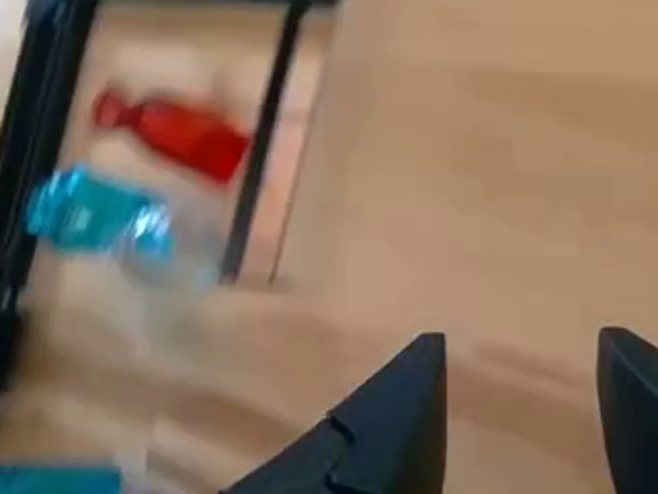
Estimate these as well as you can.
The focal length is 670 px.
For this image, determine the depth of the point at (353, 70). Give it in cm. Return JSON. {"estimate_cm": 33.6}
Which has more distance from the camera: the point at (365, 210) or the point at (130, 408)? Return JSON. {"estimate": "point at (130, 408)"}
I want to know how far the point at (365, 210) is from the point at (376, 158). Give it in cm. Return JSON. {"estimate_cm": 2.5}
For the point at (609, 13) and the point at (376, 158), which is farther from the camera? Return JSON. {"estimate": "point at (376, 158)"}
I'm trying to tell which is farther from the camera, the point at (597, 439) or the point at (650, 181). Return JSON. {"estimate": "point at (597, 439)"}
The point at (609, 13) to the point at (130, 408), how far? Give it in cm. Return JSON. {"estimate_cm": 52.3}
